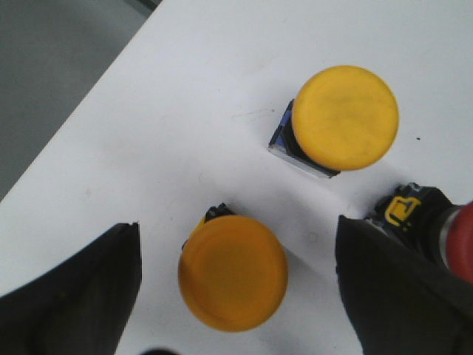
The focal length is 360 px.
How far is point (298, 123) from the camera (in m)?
0.133
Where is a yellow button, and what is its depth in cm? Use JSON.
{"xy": [345, 115], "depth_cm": 13.1}
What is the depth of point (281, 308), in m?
0.199
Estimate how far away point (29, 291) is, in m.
0.073
